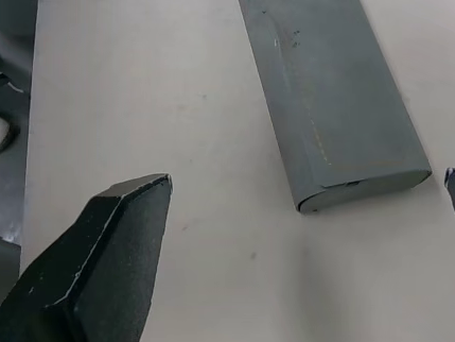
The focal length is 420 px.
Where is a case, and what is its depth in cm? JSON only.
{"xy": [325, 101], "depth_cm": 17.1}
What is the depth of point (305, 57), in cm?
18.1
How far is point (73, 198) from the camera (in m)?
0.172
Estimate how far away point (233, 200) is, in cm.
17.2
